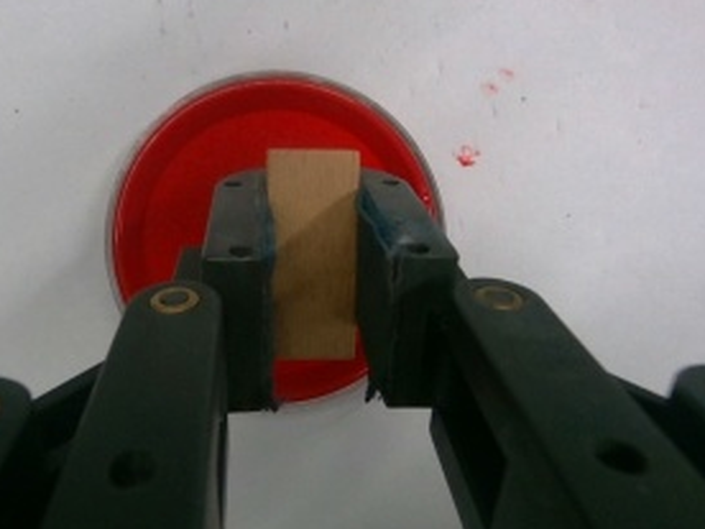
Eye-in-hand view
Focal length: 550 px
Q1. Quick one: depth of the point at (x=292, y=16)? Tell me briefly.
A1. From where the picture was taken, the point at (x=292, y=16) is about 141 millimetres away.

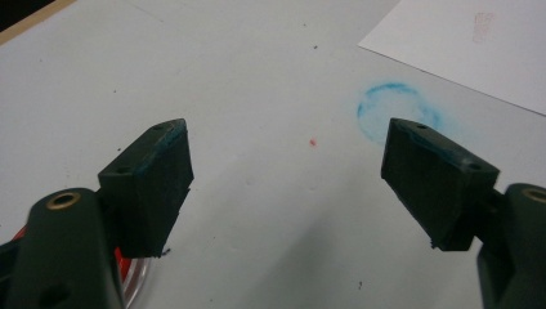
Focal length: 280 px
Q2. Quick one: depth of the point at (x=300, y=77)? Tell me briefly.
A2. From where the picture was taken, the point at (x=300, y=77) is about 194 millimetres away.

